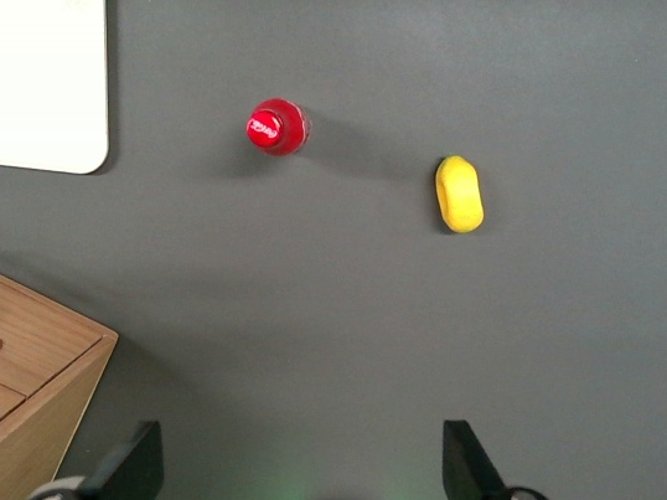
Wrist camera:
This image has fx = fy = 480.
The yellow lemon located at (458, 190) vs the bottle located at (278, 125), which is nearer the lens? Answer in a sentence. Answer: Out of the yellow lemon located at (458, 190) and the bottle located at (278, 125), closest to the camera is the bottle.
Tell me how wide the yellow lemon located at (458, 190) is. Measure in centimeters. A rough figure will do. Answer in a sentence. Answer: Side to side, the width of the yellow lemon located at (458, 190) is about 4 centimeters.
